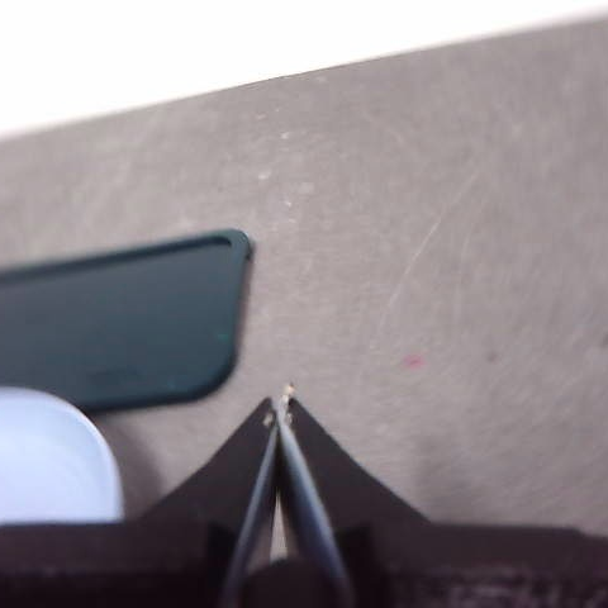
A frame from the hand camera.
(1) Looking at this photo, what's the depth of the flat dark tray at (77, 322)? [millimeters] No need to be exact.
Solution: 365 mm
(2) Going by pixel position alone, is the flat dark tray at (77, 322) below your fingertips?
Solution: no
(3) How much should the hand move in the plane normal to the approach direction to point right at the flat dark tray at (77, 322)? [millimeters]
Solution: left: 128 mm / down: 72 mm
